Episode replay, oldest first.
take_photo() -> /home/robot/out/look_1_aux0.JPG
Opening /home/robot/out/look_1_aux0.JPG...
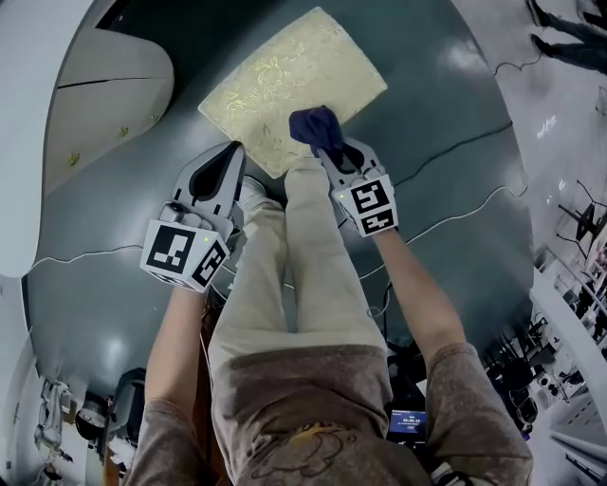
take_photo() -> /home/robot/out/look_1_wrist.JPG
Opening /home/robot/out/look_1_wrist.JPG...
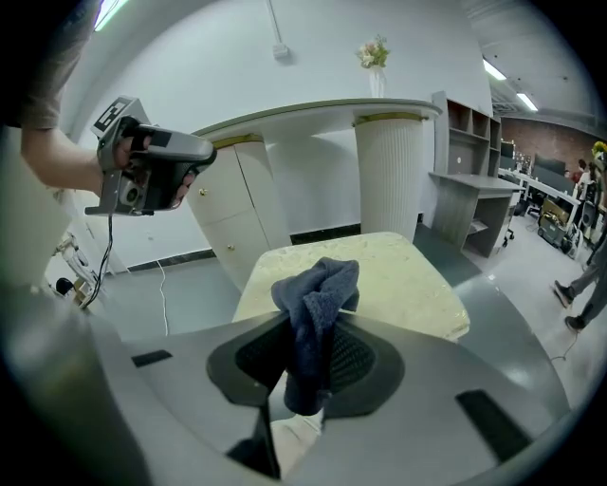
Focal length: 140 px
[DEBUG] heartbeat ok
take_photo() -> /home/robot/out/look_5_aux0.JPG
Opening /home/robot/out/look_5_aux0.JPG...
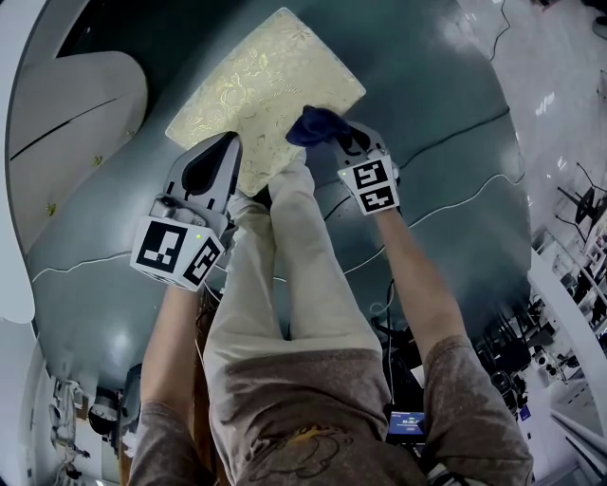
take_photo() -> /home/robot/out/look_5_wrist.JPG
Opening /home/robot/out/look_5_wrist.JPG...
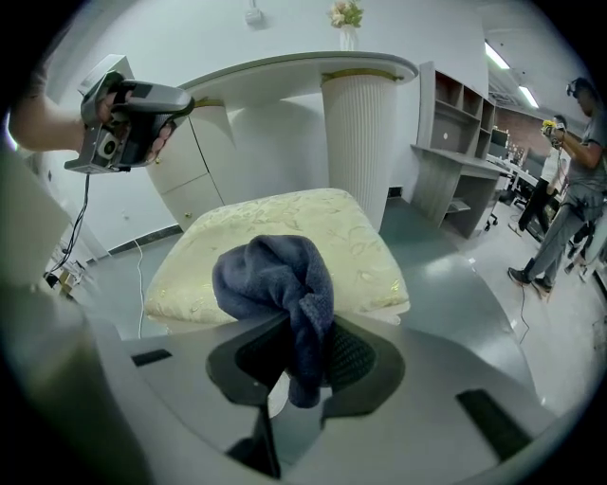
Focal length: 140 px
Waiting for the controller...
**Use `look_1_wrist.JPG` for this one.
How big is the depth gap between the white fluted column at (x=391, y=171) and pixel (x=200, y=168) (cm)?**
31.8 cm

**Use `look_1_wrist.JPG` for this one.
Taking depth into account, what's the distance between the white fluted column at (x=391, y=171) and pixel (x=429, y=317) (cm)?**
51.4 cm

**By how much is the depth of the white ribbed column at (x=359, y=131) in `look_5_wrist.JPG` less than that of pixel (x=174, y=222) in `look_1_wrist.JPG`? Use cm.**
59.9 cm

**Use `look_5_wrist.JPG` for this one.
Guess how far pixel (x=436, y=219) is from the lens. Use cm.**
81.9 cm

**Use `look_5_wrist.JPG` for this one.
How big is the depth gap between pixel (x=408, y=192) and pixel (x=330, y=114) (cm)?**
62.7 cm

